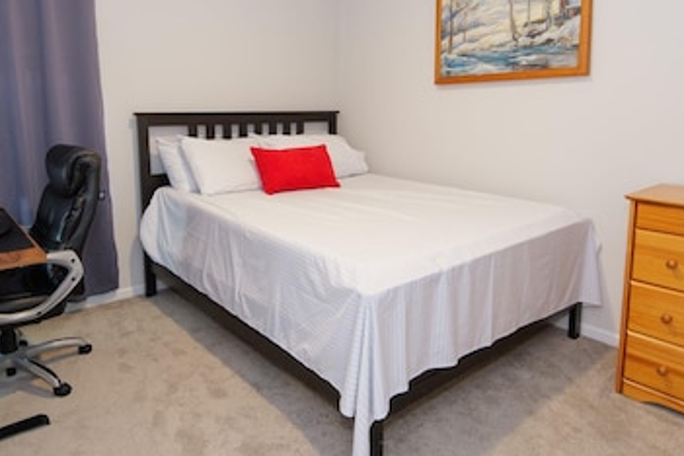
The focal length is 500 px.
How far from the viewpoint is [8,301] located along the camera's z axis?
210cm

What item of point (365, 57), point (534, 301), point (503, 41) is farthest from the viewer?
point (365, 57)

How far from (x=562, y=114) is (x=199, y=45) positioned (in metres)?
2.35

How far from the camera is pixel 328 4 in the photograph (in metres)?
3.89

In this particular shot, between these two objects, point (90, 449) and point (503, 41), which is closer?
point (90, 449)

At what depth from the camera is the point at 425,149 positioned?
348 centimetres

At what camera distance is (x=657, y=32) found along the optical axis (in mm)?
2304

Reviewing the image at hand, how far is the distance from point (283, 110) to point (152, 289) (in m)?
1.59

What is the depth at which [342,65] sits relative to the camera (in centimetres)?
401

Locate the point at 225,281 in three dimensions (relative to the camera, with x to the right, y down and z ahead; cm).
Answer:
(-56, 24, 243)

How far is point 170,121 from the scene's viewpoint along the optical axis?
317 centimetres

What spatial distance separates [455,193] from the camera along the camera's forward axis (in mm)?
2928

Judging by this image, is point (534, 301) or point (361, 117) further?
point (361, 117)

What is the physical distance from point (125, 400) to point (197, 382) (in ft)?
1.00

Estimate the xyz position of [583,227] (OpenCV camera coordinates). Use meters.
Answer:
(1.24, -0.02, 2.58)

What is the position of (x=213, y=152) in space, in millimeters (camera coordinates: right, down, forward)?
(-783, -468, 3008)

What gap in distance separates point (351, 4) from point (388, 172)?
4.54 ft

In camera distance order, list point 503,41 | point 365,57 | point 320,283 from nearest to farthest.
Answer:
1. point 320,283
2. point 503,41
3. point 365,57

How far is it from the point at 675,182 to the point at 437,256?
1.38m

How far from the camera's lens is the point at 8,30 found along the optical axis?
2.51 m

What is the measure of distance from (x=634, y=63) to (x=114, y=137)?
2966 mm

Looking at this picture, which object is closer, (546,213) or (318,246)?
(318,246)

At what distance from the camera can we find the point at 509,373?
8.14 ft
